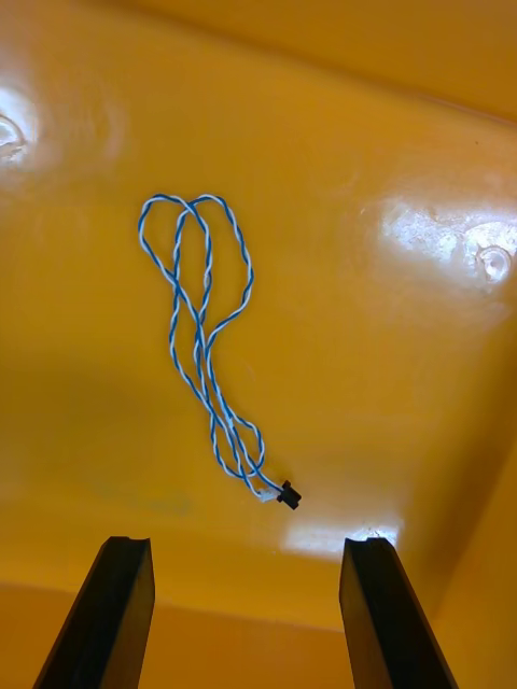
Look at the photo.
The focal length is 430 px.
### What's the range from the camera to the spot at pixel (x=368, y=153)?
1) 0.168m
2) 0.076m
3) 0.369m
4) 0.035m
1

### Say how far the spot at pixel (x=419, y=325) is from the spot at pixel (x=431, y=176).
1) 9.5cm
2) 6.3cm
2

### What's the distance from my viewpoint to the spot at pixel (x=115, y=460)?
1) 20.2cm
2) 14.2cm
1

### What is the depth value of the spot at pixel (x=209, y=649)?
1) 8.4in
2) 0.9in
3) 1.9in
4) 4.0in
1

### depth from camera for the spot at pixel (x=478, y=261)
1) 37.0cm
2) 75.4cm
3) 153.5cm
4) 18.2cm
4

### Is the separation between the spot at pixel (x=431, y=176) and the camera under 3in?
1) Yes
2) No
2

